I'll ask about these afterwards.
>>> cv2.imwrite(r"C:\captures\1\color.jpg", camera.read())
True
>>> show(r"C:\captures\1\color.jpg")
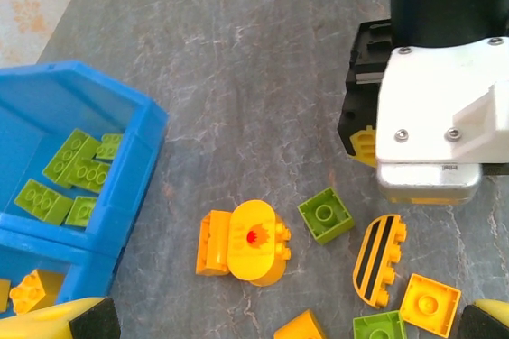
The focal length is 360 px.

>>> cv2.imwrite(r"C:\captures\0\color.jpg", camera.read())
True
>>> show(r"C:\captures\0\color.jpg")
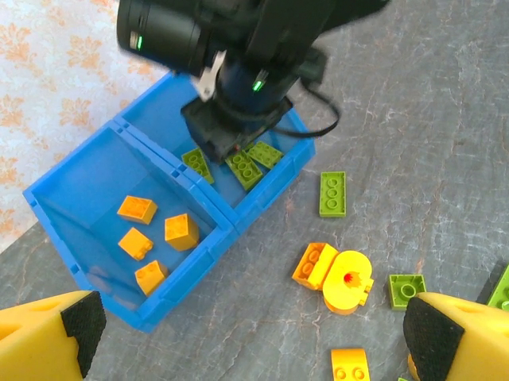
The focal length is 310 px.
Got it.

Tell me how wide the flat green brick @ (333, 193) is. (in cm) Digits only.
3.2
